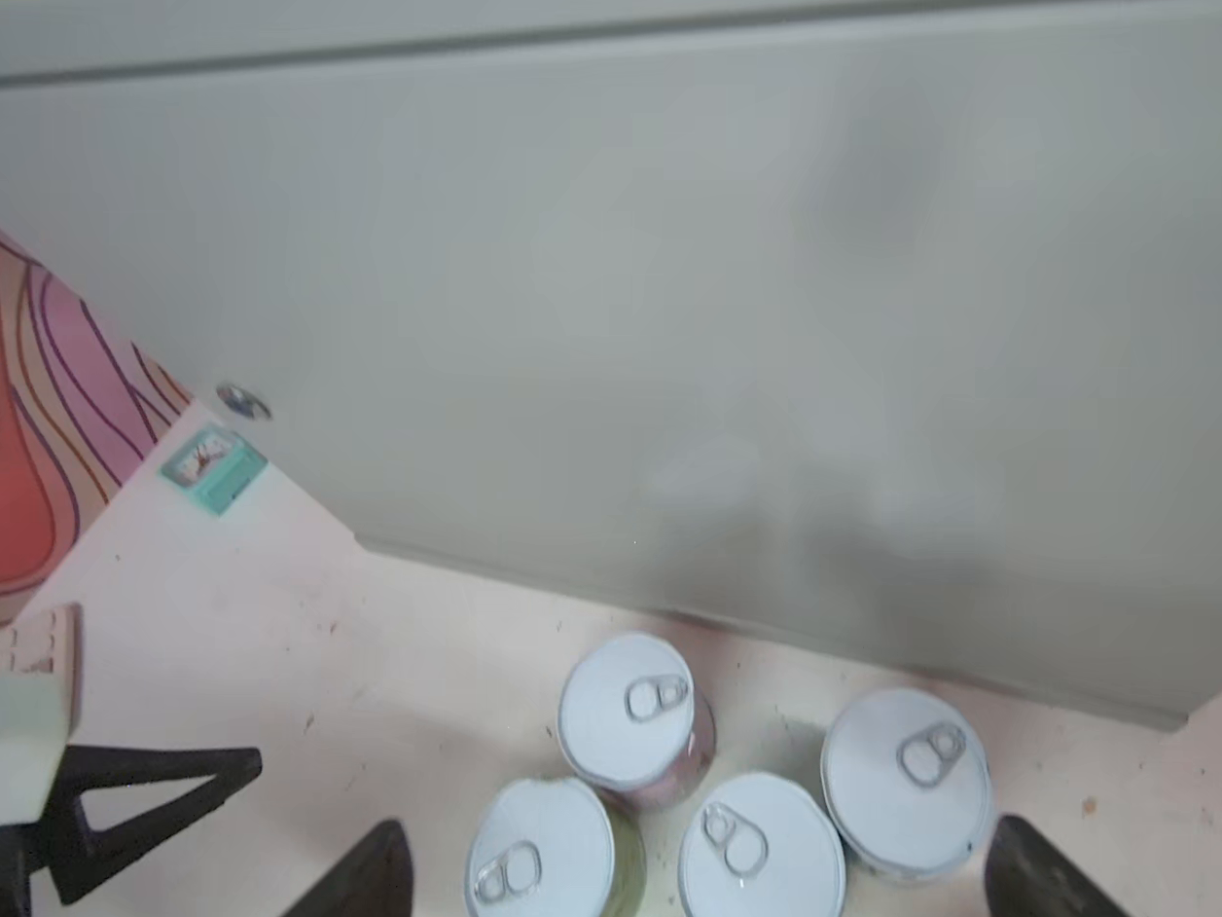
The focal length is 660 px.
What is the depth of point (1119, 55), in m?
0.116
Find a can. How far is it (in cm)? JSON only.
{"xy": [761, 851], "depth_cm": 29.2}
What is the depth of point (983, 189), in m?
0.143
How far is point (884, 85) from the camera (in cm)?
13.2
